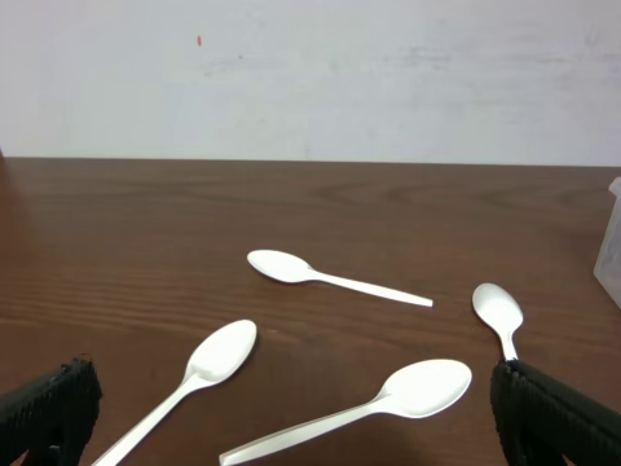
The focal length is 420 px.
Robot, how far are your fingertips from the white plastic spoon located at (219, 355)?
22.0 cm.

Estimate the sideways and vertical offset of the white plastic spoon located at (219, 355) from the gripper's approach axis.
5.1 cm to the left and 14.0 cm down.

